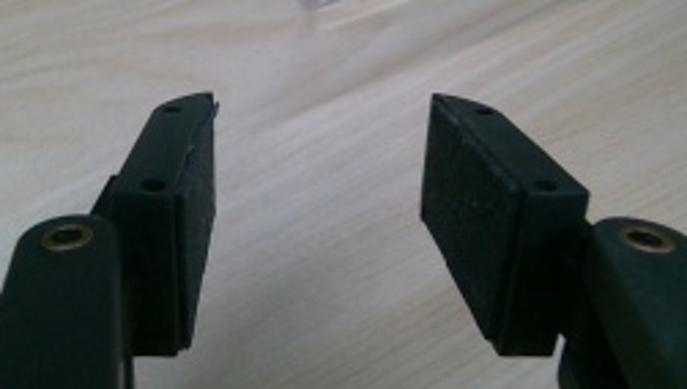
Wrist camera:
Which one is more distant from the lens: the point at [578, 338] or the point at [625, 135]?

Farther: the point at [625, 135]

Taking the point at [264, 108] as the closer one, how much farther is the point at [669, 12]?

47 mm.

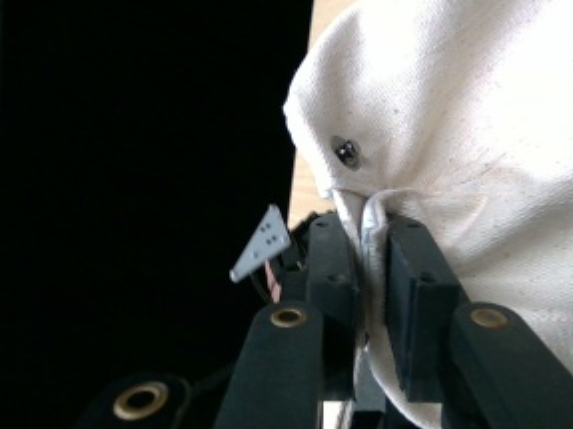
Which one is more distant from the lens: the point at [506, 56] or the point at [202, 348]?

Farther: the point at [202, 348]

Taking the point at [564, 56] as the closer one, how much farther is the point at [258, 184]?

1154 mm.

